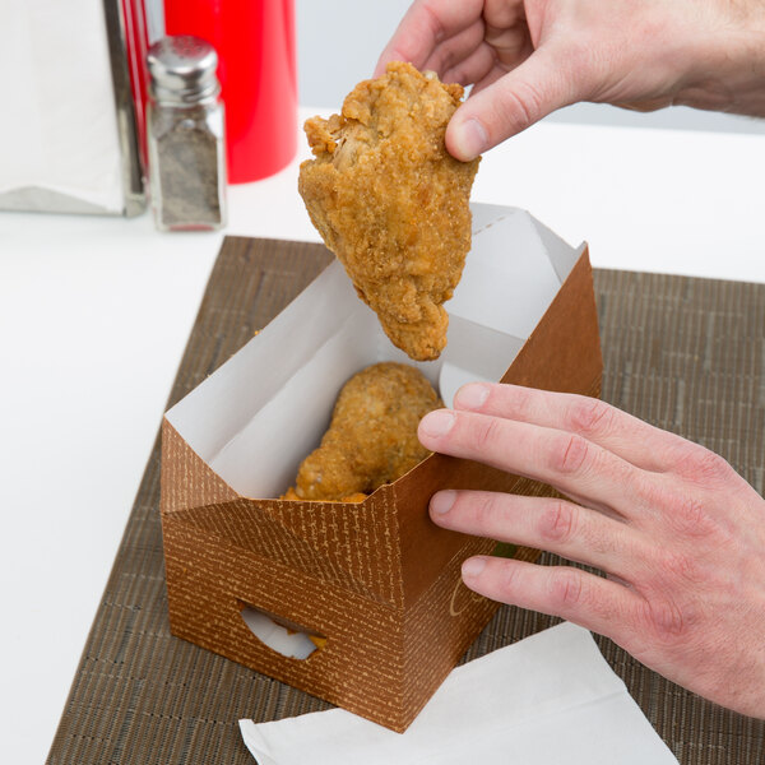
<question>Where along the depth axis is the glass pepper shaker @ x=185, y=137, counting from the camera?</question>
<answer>0.946 m</answer>
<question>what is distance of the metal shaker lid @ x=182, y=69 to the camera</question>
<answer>0.911 m</answer>
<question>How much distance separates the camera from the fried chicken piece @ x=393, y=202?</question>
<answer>0.684 m</answer>
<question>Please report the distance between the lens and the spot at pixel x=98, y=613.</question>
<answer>0.774 m</answer>
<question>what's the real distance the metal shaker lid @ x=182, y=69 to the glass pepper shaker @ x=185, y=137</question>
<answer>0.046 m</answer>
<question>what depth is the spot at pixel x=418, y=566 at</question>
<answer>0.688 m</answer>
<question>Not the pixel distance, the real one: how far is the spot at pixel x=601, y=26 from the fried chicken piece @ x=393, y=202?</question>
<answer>0.172 m</answer>
